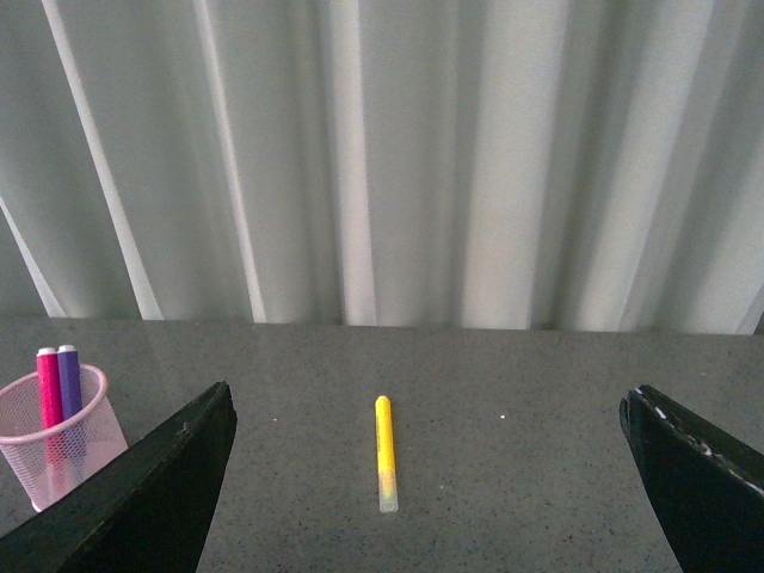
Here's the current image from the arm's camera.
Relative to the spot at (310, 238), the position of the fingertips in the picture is lower.
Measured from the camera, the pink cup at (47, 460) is 0.37 m away.
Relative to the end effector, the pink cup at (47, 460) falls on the left.
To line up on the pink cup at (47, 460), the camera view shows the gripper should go down.
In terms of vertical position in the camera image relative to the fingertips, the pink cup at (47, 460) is further down.
